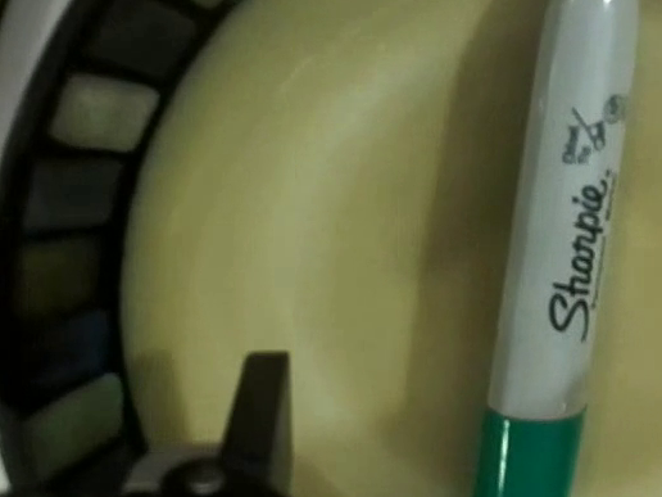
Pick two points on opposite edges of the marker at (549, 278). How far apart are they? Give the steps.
True size ~ 1.7 cm
Edges: (504, 271), (598, 286)
Apparent size = sqrt((598 - 504)**2 + (286 - 271)**2) = 95 px
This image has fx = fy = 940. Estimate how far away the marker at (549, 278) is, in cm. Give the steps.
Depth = focal length * true size / apparent size = 940 * 1.7 / 95 = 16.8 cm
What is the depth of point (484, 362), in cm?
19.2
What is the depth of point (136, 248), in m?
0.159
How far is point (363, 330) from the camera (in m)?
0.188
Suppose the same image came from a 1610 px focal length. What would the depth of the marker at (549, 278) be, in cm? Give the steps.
Depth = focal length * true size / apparent size = 1610 * 1.7 / 95 = 28.8 cm
